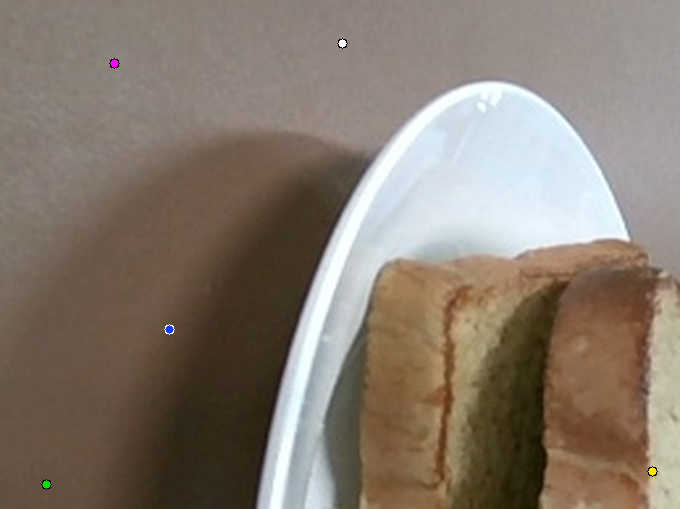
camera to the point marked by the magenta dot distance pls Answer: ~6.6 in
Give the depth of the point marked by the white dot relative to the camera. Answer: ~9.1 in
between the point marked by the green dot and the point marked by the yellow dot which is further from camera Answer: the point marked by the yellow dot
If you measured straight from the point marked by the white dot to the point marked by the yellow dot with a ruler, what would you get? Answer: ~4.5 in
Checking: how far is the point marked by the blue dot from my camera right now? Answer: ~6.7 in
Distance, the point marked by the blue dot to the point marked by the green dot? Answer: ~1.4 in
